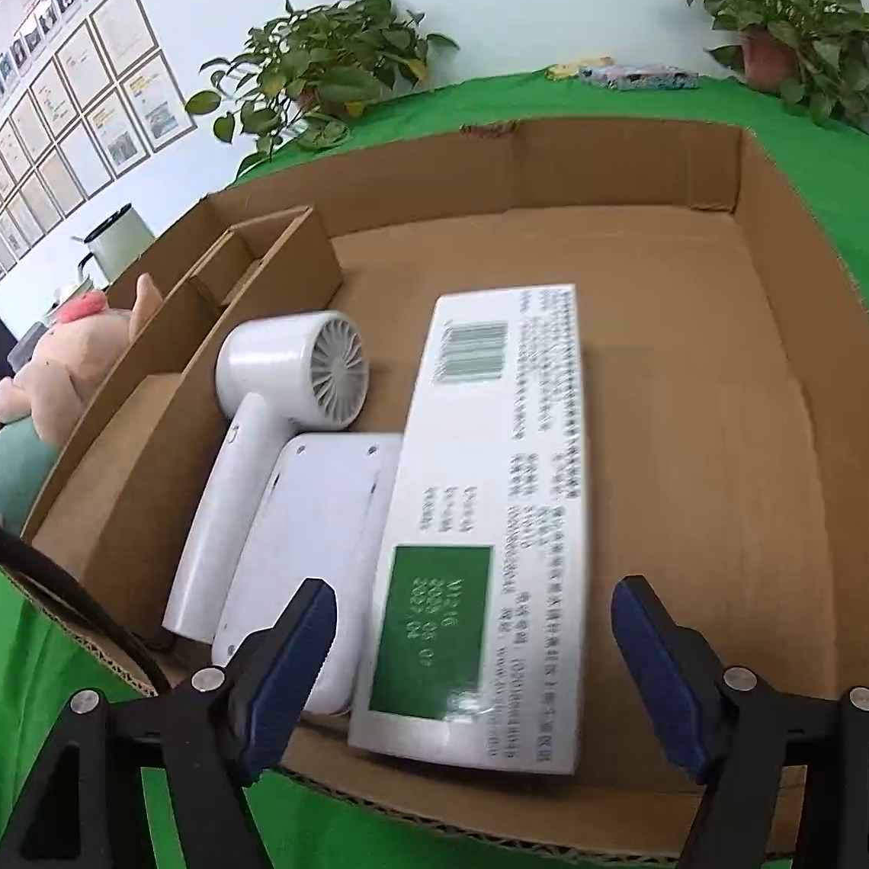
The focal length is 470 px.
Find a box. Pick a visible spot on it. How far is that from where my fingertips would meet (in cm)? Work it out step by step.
Where the fingertips would meet: at (476, 588), depth: about 12.9 cm
Box: at (477, 620), depth: about 12.1 cm
Ahead = object depth - fingertip depth = 12.1 - 12.9 = -0.8 cm
Right of the fingertips: about 0.0 cm
Down from the fingertips: about 0.7 cm
Distance = sqrt(ahead^2 + right^2 + down^2) = sqrt((-0.8)^2 + 0.0^2 + 0.7^2) = 1.1 cm
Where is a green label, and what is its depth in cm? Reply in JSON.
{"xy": [431, 643], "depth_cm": 12.0}
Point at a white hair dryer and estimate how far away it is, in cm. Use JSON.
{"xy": [290, 375], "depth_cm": 18.2}
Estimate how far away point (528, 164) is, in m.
0.278
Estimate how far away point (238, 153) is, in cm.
103.9
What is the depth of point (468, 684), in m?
0.113
